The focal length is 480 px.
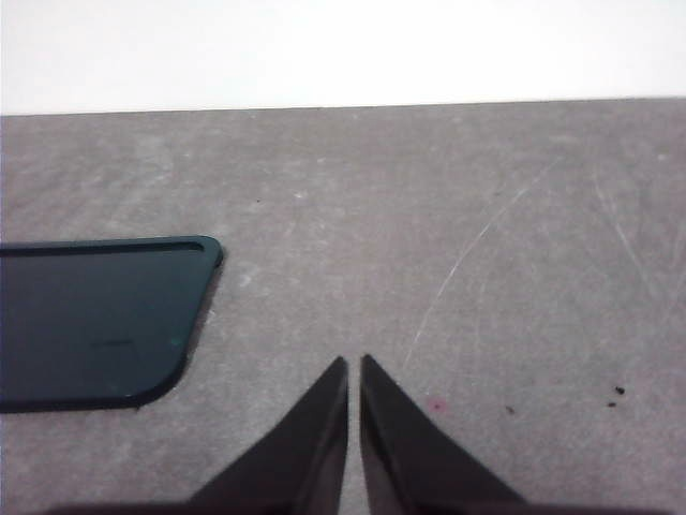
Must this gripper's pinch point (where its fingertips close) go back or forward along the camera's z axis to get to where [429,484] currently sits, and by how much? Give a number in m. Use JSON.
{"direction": "back", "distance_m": 0.053}

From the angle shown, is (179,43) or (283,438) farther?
(179,43)

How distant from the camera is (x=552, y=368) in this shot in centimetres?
27.5

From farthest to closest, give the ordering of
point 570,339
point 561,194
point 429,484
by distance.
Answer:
point 561,194 → point 570,339 → point 429,484

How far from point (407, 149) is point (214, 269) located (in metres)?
0.290

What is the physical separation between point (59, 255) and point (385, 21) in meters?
0.472

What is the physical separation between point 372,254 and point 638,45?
1.732ft

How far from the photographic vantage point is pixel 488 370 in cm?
27.5

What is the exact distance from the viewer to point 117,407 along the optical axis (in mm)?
259

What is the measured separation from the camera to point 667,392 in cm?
25.9

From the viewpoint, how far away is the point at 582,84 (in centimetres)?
66.9

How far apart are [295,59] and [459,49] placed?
21.8 centimetres

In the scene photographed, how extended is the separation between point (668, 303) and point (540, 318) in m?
0.089

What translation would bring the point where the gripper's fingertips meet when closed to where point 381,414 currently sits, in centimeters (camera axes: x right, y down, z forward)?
(0.5, 0.0, -3.2)

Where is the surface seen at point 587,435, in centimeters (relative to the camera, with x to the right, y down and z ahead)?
(11.6, 8.8, 23.9)

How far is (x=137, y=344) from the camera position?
292 millimetres

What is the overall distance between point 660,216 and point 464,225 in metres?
0.168

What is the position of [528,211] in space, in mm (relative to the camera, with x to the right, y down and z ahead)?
(157, -39, 428)

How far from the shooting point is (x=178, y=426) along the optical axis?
249mm

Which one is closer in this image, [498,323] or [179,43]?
[498,323]

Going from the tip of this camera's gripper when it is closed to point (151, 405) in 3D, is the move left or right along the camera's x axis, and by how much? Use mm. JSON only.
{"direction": "left", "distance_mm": 108}

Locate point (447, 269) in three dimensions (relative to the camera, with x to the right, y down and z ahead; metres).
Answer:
(0.071, 0.010, 0.358)

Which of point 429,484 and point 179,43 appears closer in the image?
point 429,484

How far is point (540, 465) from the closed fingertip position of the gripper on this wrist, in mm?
150

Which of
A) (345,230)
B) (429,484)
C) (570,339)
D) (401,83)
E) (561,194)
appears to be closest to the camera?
(429,484)

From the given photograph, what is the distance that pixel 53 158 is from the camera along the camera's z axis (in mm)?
556

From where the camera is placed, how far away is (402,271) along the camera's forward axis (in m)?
0.357
